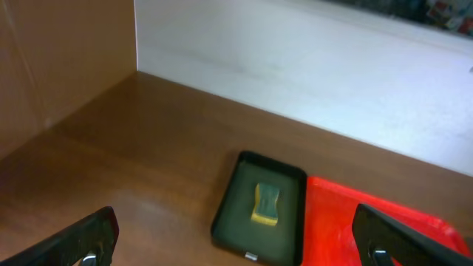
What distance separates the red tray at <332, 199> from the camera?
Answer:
0.630 m.
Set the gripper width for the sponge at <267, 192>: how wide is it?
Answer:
0.048 m.
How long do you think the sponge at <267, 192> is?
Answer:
0.091 m.
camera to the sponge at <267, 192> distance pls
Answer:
0.570 m.
